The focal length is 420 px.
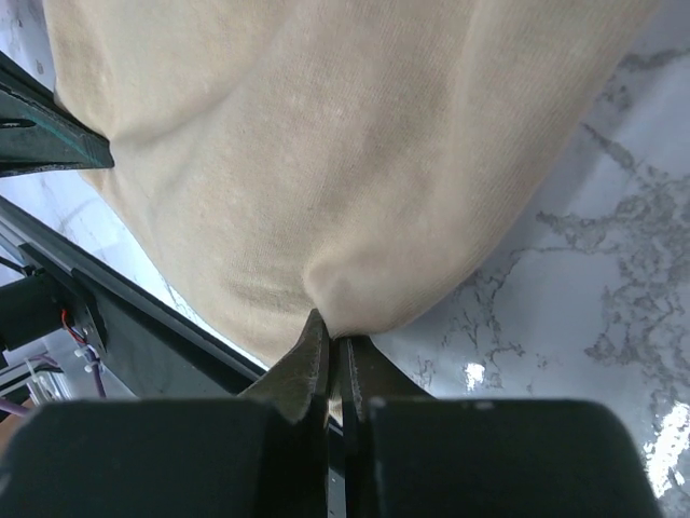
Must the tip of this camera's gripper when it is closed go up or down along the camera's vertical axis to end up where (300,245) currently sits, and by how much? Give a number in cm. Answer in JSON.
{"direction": "up", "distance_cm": 2.6}

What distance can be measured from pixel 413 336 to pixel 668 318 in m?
0.068

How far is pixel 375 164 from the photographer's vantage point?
0.370 ft

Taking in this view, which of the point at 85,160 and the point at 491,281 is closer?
the point at 491,281

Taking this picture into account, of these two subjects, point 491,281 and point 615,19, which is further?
point 491,281

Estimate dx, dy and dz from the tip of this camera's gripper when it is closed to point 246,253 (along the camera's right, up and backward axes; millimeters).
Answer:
(-33, 23, -4)

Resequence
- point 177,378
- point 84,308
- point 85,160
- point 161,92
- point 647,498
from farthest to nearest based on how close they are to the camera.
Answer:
point 84,308 > point 177,378 > point 85,160 > point 161,92 > point 647,498

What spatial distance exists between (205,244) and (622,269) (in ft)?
0.456

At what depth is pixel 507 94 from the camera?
0.265 ft

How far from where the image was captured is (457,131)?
0.093 meters

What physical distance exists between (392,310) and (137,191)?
0.485 ft

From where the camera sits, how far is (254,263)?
15.3cm

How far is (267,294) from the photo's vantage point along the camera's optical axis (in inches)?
6.13

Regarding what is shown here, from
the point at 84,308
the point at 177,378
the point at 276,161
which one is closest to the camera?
the point at 276,161

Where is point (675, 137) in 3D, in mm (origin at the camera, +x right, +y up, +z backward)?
(59, 22, -73)

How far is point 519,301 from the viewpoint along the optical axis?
10.6cm

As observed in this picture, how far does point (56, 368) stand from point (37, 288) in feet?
1.277

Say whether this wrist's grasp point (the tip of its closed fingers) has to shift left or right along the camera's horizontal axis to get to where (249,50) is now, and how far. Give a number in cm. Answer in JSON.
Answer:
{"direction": "left", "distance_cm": 2.6}

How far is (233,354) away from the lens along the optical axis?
0.247 m

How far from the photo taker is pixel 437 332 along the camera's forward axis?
5.08 inches

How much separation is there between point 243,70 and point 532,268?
0.103m

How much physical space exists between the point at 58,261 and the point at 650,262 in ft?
1.609

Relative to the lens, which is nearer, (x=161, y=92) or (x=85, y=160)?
(x=161, y=92)

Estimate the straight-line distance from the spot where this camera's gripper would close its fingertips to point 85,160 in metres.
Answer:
0.158

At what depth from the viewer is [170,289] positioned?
255mm

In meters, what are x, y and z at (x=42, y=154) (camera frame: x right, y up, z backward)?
(-0.147, 0.052, -0.204)

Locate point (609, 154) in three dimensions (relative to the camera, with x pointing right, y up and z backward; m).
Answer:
(0.052, 0.020, -0.081)
